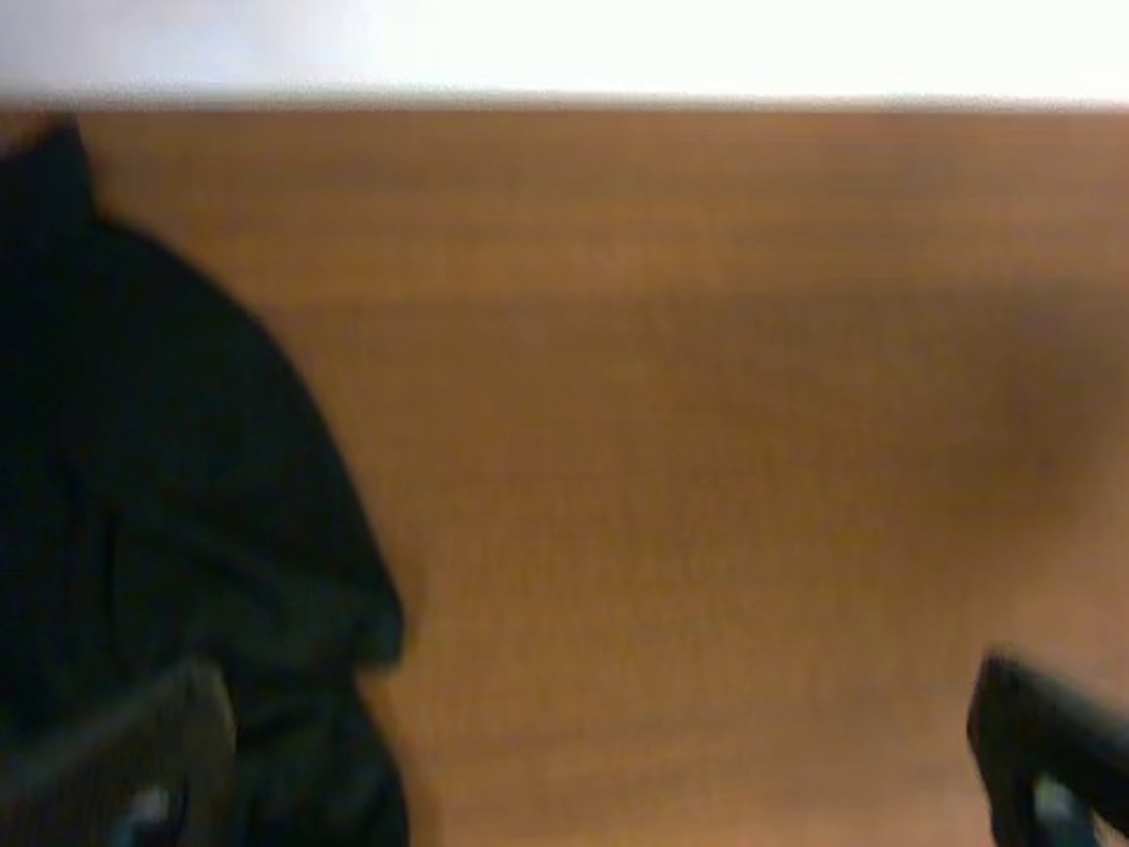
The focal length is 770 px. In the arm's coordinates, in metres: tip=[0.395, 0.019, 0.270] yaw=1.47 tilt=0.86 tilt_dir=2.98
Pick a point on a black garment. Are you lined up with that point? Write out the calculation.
Black garment: at (111, 528)
Going straight down, the gripper lands at: (557, 736)
Offset right in the picture: about -0.208 m
Offset up in the picture: about 0.085 m
Picture right, in the arm's axes = (cos(yaw), sin(yaw)) = (cos(1.47), sin(1.47)) = (0.101, 0.995)
Picture up, in the arm's axes = (-sin(yaw), cos(yaw)) = (-0.995, 0.101)
Move = offset right * picture right + offset up * picture up = -0.208 * (0.101, 0.995) + 0.085 * (-0.995, 0.101) = (-0.106, -0.198) m
New position = tip + move = (0.395, 0.019) + (-0.106, -0.198) = (0.289, -0.179) m
Distance to move = sqrt((-0.106)^2 + (-0.198)^2) = 0.225 m
Lined up (within 0.02 m)? 0.225 >= 0.02, so no
